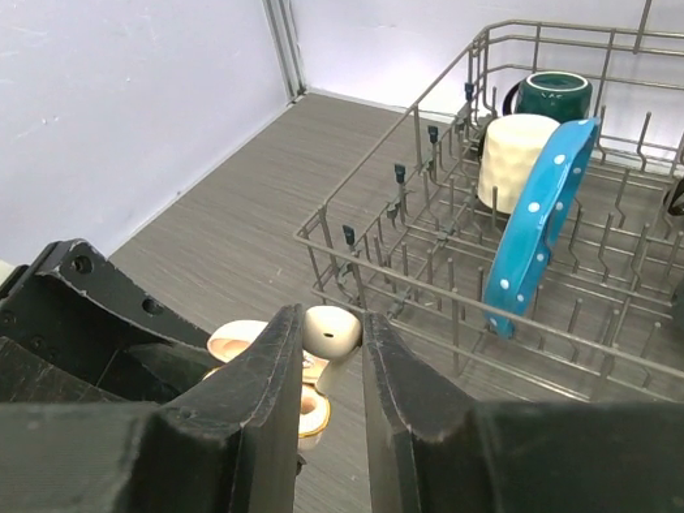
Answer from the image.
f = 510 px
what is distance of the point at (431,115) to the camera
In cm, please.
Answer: 82.9 cm
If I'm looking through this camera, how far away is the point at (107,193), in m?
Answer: 0.753 m
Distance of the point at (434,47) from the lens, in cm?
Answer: 77.3 cm
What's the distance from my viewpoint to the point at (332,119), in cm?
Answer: 85.8 cm
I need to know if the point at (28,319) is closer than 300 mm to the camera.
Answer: yes
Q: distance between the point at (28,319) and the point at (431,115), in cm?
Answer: 73.5 cm
